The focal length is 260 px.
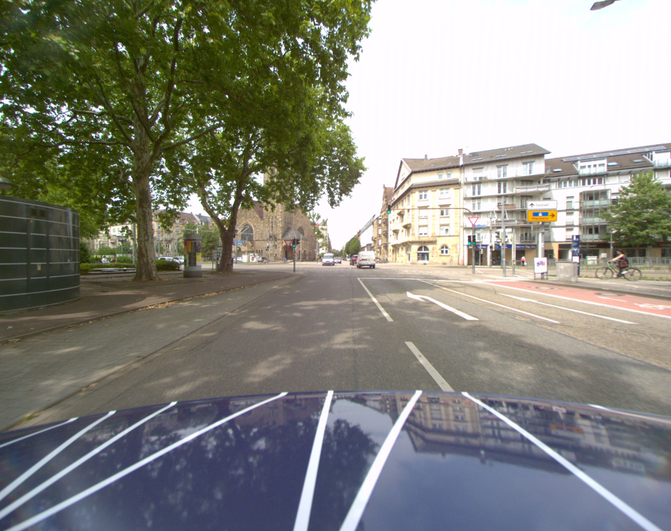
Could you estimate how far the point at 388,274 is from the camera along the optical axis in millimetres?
21325

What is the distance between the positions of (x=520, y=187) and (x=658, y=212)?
56.7ft

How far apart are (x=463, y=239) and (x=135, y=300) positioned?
5074 cm

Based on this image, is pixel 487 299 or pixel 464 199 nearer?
pixel 487 299

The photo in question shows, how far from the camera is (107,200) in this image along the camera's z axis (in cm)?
1525

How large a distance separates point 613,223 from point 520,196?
14.4 meters

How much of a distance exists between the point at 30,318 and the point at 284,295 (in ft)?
23.9

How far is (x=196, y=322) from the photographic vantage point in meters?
6.81

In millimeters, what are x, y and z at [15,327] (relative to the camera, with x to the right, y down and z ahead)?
(-7172, 1392, 5745)

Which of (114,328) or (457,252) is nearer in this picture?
(114,328)

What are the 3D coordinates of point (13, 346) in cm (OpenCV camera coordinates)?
(-611, 152, 486)

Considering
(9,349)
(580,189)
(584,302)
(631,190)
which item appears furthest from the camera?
(580,189)

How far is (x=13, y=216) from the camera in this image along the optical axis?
6038 mm

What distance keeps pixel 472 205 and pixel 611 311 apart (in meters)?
45.4

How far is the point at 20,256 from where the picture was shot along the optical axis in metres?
6.16

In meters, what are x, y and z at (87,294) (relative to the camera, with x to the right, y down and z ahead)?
(-9.62, 1.14, 9.96)

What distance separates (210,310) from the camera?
27.3 feet

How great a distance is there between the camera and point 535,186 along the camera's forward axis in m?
44.0

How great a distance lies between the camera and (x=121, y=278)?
52.4ft

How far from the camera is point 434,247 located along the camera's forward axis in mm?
50998

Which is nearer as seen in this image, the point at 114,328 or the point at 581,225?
the point at 114,328

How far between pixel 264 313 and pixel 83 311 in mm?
5050

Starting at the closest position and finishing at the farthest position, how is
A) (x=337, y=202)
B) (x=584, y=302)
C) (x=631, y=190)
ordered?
(x=584, y=302) → (x=337, y=202) → (x=631, y=190)
